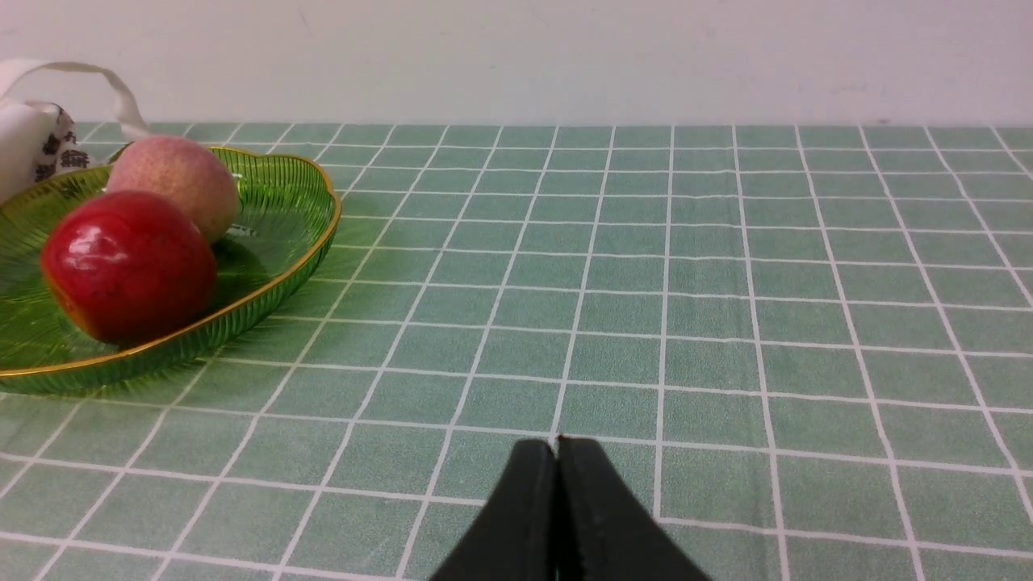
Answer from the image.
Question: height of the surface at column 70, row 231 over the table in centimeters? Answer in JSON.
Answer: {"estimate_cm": 7.3}

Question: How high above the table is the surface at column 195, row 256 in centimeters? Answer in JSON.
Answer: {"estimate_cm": 4.7}

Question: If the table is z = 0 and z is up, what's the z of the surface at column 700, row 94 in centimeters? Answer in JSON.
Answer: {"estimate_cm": 2.5}

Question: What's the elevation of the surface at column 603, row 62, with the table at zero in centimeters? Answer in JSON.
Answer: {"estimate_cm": 5.2}

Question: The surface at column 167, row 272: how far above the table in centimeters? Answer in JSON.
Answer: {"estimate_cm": 5.0}

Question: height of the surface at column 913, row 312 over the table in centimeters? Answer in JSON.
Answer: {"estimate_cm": 0.0}

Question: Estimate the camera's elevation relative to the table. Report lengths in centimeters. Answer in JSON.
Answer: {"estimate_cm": 24.4}

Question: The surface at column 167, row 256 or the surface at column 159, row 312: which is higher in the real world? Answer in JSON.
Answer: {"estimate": "surface at column 167, row 256"}

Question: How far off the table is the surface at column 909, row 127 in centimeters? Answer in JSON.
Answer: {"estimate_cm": 0.0}

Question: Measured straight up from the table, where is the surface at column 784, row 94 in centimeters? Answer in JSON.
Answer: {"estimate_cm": 2.4}

